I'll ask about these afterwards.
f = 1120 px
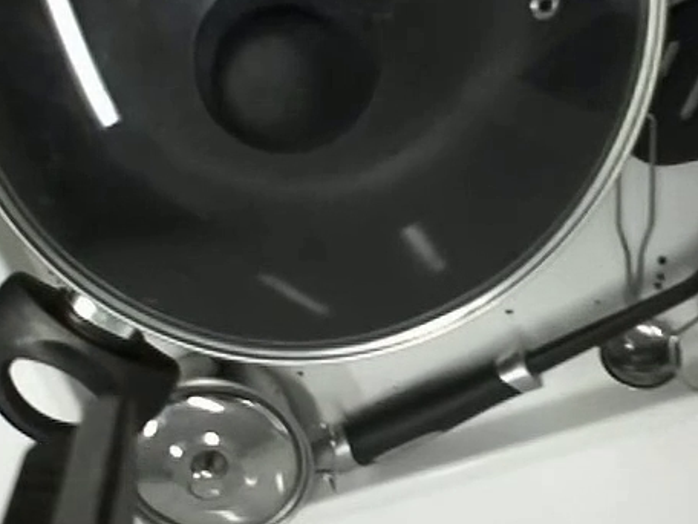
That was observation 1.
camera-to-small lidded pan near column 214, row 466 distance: 21 inches
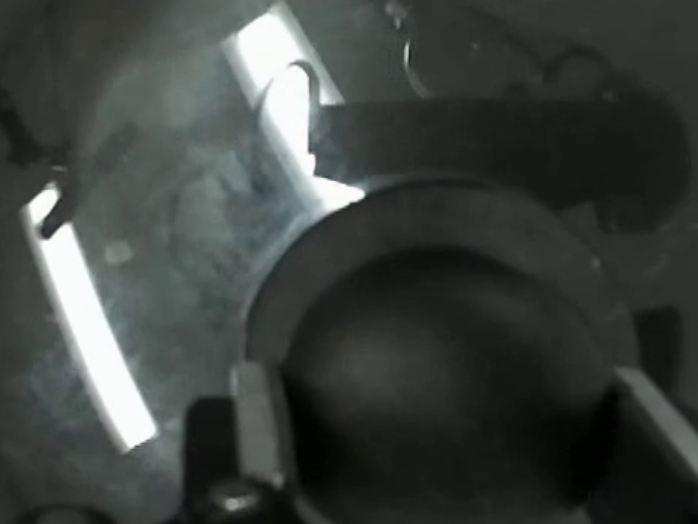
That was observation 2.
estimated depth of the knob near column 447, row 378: 6 inches
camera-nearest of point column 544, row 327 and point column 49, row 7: point column 544, row 327
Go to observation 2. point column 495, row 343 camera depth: 6 inches
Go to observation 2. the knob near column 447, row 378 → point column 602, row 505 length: 1 inch
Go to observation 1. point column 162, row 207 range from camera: 19 inches
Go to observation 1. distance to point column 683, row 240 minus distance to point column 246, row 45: 8 inches
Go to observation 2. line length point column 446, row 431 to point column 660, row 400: 1 inch
